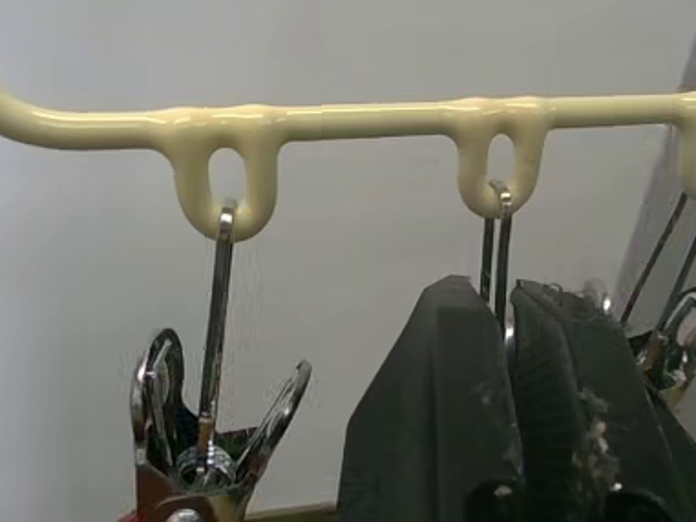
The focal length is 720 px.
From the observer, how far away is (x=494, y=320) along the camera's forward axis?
0.082m

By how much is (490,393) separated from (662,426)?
0.018 m

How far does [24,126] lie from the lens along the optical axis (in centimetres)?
11.9

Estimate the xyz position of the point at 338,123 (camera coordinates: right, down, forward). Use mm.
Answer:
(-1, -25, 132)

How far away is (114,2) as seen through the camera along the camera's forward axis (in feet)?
1.831

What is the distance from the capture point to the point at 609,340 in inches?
3.07

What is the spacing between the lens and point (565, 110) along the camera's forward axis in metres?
0.138

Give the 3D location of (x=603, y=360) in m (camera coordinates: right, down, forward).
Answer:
(0.028, 0.011, 0.075)

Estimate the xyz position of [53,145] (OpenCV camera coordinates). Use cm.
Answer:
(-4.8, -1.9, 12.2)

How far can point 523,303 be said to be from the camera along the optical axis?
9.0 centimetres

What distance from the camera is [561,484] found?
66mm

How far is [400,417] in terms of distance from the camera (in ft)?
0.228

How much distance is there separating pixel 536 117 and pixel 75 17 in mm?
511

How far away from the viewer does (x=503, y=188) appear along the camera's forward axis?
5.61 inches
